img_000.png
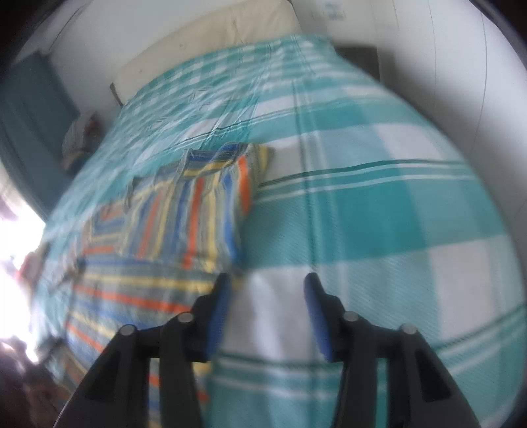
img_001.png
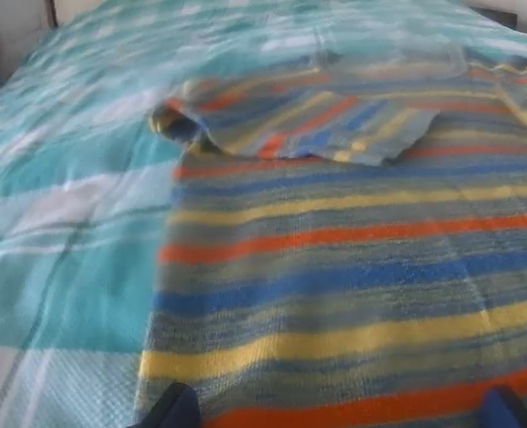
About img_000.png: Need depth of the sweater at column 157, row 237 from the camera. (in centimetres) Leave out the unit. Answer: 23.5
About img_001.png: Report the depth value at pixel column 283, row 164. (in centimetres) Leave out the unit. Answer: 22.2
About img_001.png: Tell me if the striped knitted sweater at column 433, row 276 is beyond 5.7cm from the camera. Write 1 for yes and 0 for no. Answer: 1
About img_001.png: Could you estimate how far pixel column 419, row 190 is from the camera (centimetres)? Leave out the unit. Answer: 18.0
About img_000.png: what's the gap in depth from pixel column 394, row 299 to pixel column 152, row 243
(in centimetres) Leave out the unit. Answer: 11.2
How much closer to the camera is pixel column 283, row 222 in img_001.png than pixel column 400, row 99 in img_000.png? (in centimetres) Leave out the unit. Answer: 7.9
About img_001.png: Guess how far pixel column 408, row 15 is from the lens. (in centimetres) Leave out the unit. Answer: 72.4
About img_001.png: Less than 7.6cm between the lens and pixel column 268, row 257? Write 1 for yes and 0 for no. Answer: 0
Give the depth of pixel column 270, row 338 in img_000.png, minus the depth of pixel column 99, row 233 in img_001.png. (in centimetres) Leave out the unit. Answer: -7.5
